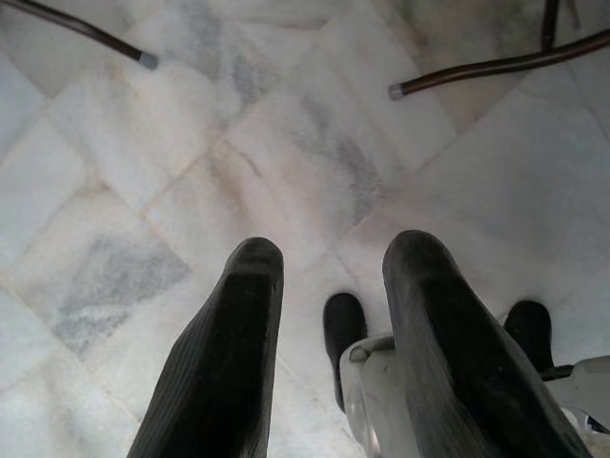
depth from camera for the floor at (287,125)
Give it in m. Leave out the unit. 0.672
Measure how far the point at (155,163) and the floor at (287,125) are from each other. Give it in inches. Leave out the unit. 9.5
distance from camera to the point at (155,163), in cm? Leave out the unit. 67.4
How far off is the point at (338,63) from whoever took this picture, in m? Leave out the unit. 0.676
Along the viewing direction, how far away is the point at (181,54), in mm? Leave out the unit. 685
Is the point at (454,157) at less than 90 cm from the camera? Yes
